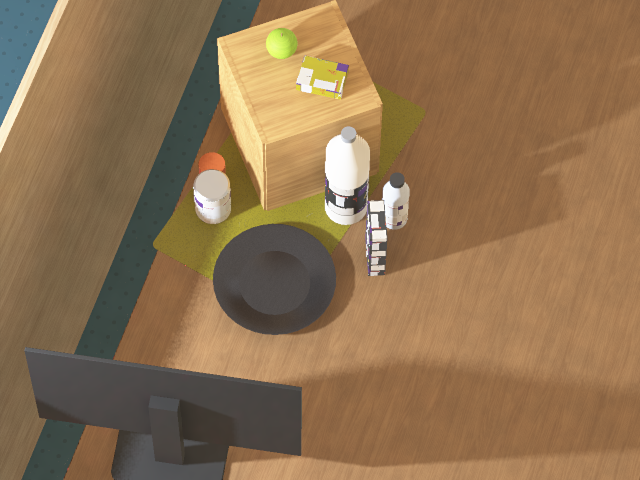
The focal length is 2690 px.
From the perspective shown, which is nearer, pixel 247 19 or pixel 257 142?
pixel 257 142

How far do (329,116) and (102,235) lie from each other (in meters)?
1.106

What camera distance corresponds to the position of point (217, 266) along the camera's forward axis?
5.480 metres

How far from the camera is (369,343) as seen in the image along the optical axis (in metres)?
5.430

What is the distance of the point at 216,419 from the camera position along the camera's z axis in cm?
513.1

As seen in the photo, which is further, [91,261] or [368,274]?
[91,261]

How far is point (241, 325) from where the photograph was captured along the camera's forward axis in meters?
5.420

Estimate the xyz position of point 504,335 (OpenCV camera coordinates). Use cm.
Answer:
(37.3, 19.3, 544.0)

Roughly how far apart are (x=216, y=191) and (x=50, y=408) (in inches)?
22.86

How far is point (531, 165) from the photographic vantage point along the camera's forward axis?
5615 mm

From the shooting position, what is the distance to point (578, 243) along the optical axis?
5534mm

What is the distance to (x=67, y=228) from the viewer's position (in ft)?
19.422

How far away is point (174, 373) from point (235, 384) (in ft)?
0.375

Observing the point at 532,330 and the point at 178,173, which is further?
the point at 178,173

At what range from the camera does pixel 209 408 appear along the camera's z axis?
5088mm

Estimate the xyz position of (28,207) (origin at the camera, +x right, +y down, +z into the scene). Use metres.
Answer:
(-0.599, -0.067, 5.533)

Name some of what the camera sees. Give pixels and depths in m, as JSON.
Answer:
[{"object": "bottle", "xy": [396, 201], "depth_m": 5.436}, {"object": "plate", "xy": [274, 279], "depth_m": 5.486}]

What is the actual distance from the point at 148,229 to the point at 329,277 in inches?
44.39
